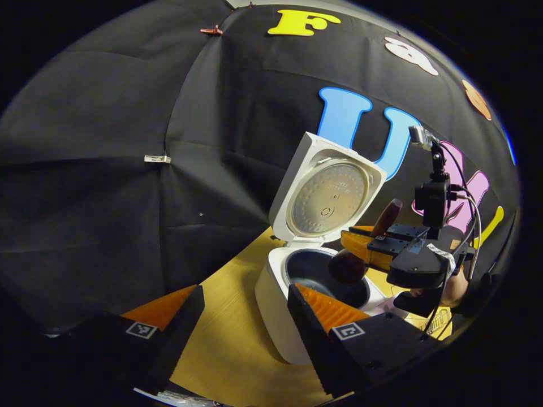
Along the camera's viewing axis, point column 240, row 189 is 0.70 m out.
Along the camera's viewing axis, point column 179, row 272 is 0.69 m out.
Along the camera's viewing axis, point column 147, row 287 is 0.56 m out.
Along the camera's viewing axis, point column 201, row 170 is 0.62 m out.
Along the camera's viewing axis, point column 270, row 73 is 0.46 m out.
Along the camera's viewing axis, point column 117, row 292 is 0.44 m out.
